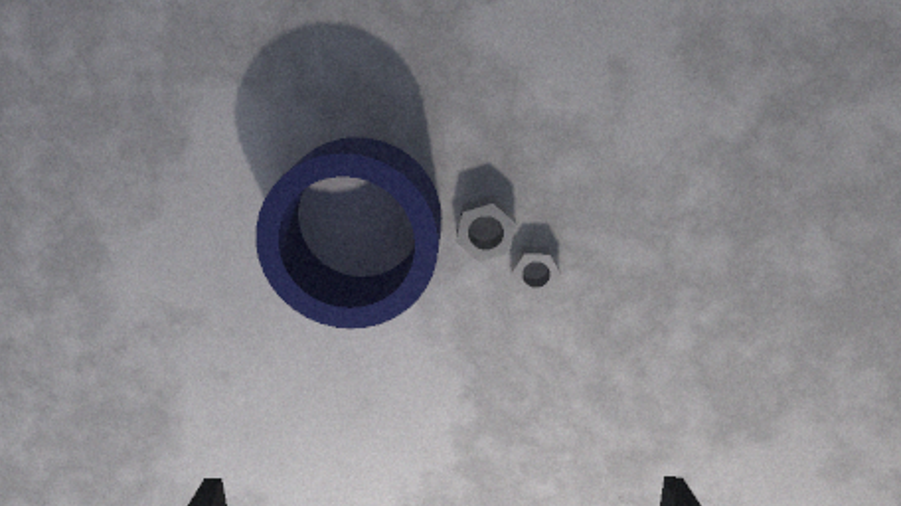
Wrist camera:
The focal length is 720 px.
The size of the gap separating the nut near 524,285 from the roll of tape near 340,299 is 46 mm.
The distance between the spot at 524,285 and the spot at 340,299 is 109 mm.
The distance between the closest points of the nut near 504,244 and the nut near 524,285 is 9 mm.
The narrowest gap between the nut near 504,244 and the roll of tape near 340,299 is 9 mm.
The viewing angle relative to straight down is 20 degrees.
